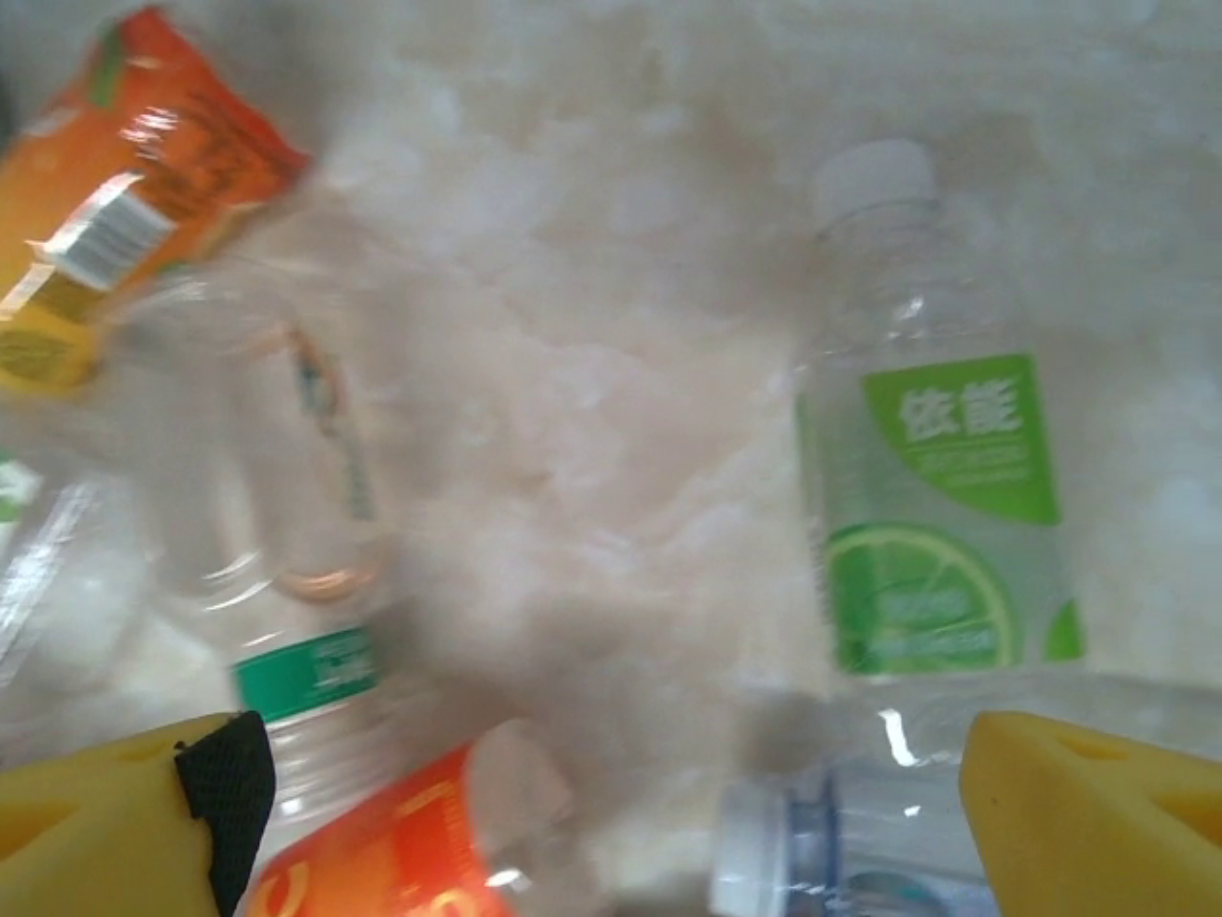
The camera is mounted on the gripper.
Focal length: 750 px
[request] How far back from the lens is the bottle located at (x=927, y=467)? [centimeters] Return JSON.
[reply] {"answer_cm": 17.5}
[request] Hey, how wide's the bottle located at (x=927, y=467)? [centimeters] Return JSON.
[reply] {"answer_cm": 5.6}
